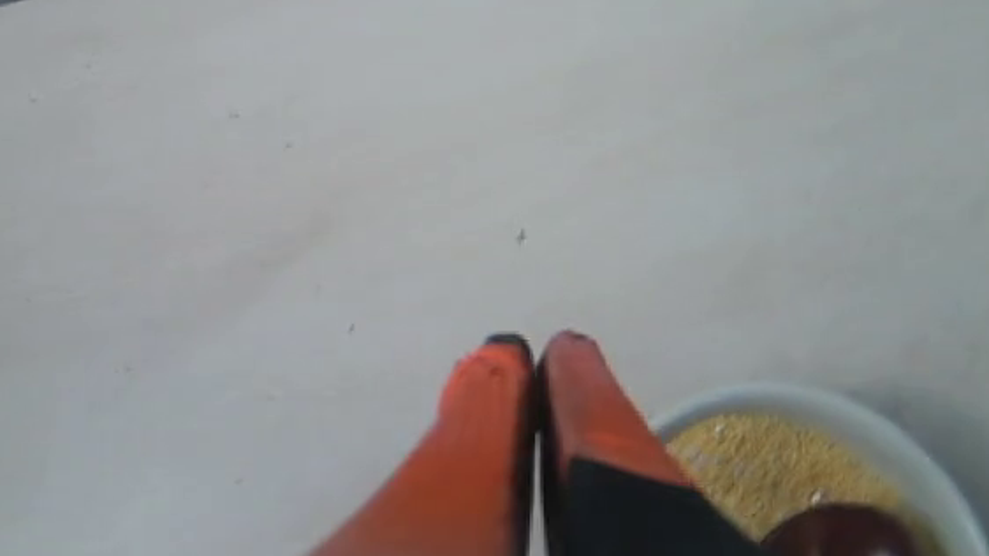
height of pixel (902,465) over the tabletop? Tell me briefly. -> Relative to the tabletop, the height of pixel (902,465) is 0.047 m.
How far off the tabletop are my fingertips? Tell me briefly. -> The fingertips are 0.235 m off the tabletop.
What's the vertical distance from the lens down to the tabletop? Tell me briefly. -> The camera is 0.354 m above the tabletop.
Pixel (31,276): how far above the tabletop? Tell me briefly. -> Relative to the tabletop, the height of pixel (31,276) is 0.000 m.
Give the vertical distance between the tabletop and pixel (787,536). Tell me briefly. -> Pixel (787,536) is 0.048 m above the tabletop.
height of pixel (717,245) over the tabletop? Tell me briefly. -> Relative to the tabletop, the height of pixel (717,245) is 0.000 m.
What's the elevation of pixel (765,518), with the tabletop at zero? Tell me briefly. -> Measured up from the tabletop, pixel (765,518) is at 0.045 m.
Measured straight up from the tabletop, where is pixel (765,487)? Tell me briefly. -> Pixel (765,487) is 0.046 m above the tabletop.
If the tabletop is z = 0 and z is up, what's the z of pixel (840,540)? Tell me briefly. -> Measured up from the tabletop, pixel (840,540) is at 0.052 m.
